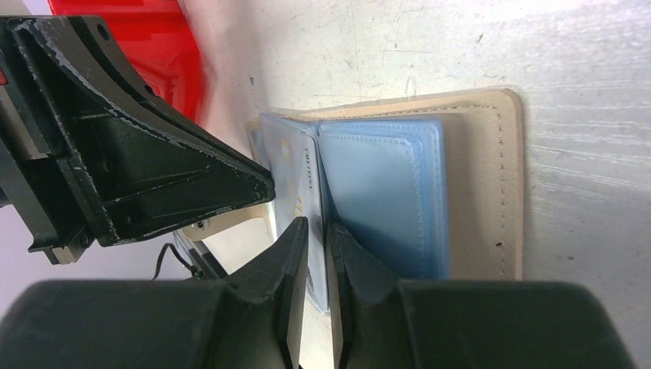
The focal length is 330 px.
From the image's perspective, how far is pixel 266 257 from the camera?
9.7 centimetres

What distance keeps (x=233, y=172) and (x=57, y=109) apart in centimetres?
7.7

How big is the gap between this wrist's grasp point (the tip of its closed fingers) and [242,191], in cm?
5.1

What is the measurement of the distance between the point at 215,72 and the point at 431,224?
0.632 ft

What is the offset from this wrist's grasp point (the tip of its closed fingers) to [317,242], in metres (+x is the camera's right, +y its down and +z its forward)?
(0.000, 0.009, 0.008)

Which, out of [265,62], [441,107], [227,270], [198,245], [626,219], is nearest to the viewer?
[626,219]

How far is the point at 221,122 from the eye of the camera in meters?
0.253

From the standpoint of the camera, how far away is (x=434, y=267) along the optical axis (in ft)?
0.339

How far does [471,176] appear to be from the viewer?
0.293 feet

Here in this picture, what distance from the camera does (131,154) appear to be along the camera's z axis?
155 millimetres

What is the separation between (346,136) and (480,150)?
0.163ft

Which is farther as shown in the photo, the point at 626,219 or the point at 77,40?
the point at 77,40

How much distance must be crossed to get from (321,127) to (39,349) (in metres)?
0.114

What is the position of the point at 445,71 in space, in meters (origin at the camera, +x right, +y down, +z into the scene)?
(0.032, -0.030, 0.087)

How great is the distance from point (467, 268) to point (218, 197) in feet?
0.416

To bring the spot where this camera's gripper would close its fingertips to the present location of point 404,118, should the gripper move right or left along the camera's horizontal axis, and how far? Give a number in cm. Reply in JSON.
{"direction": "right", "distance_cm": 2.7}

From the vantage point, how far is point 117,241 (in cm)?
16.1

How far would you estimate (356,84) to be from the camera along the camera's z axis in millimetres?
117

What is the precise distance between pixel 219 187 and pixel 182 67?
119mm

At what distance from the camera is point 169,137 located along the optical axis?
152 millimetres

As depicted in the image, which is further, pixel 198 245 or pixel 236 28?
pixel 198 245

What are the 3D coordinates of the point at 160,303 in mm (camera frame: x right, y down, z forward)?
(-16, 12, 32)

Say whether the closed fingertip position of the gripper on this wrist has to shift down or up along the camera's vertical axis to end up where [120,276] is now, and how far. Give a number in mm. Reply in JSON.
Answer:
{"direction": "down", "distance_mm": 179}

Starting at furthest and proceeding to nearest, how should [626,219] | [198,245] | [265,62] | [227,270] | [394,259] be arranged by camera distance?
[198,245], [227,270], [265,62], [394,259], [626,219]

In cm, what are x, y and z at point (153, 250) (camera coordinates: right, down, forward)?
(-37.9, 15.0, 74.0)

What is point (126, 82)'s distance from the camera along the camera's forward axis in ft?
0.506

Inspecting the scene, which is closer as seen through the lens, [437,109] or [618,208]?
[618,208]
